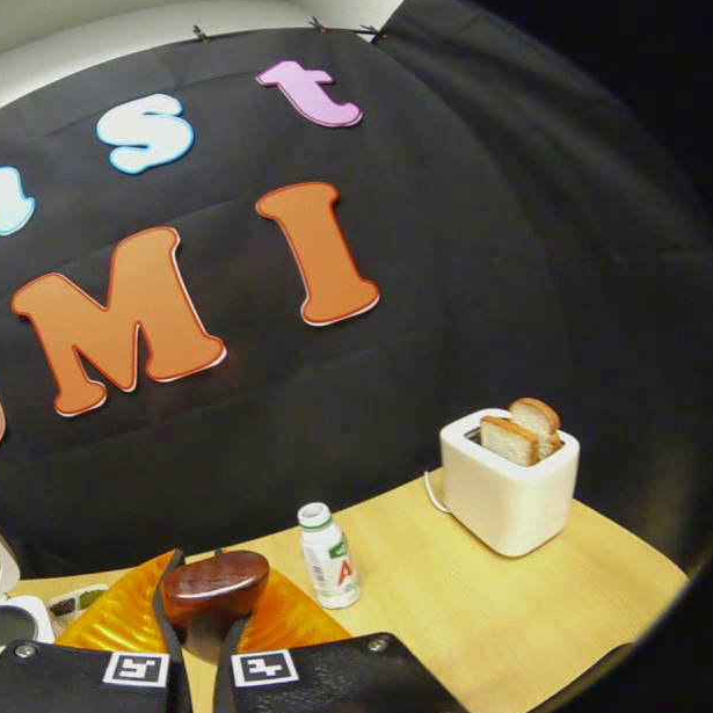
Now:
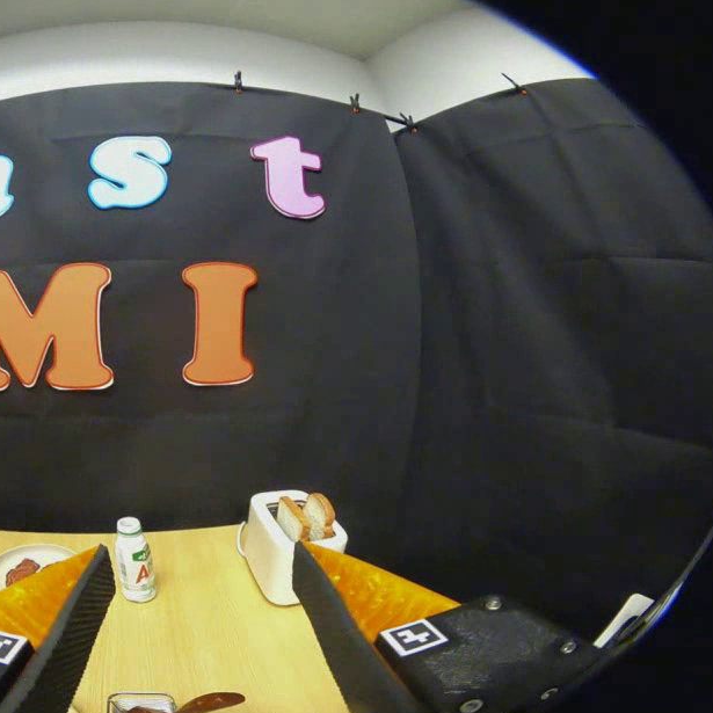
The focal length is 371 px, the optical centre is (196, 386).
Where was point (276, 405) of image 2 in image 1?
[417, 320]
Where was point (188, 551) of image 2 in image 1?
[377, 526]
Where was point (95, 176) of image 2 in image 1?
[112, 147]
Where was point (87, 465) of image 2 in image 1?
[232, 458]
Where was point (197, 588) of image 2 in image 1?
[407, 568]
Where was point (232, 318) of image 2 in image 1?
[331, 238]
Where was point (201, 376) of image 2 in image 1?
[323, 313]
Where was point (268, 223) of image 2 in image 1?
[317, 137]
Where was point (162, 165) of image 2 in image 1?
[177, 115]
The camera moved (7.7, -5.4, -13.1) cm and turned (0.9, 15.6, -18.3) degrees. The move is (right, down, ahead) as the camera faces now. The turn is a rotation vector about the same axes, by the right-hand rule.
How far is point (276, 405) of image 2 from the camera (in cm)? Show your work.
Match in image 1: (417, 320)
Lens distortion: too large to triangulate
Estimated depth ≈ 82.6 cm
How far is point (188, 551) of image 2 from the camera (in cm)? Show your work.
Match in image 1: (377, 526)
Lens distortion: too large to triangulate
Estimated depth ≈ 66.7 cm
